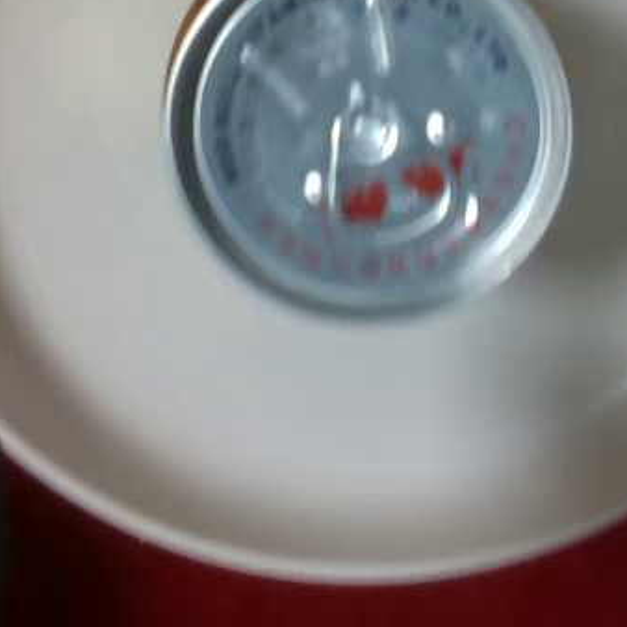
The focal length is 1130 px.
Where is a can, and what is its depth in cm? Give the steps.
Location: (370, 125)
Edge pixels: (166, 115), (570, 115)
Span in the image = 570 - 166 = 404 px
Actual span ≈ 6.0 cm
Distance from the camera = focal length * actual span / span in the image = 1130 * 6.0 / 404 = 16.8 cm
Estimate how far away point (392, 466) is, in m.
0.269
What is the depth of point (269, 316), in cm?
26.6
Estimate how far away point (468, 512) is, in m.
0.260
